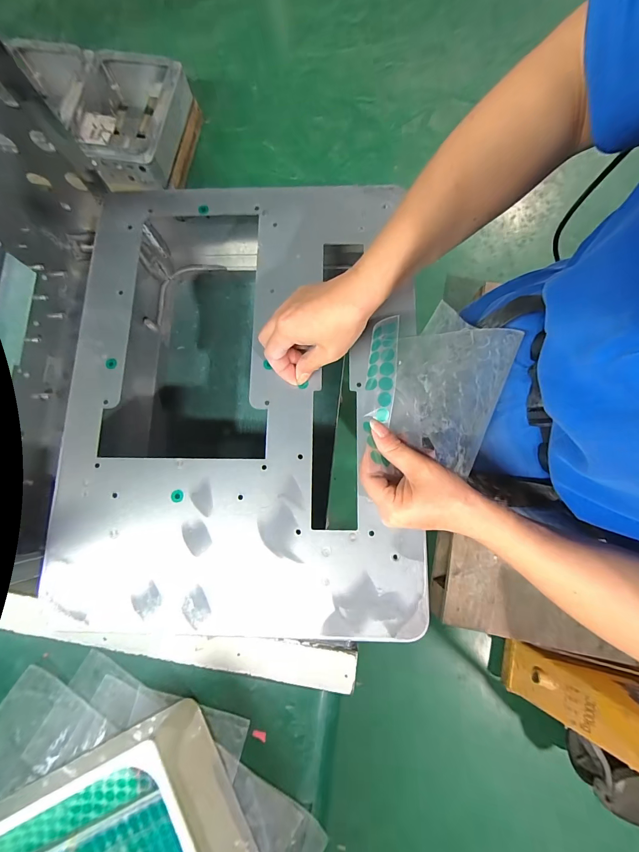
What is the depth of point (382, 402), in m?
0.276
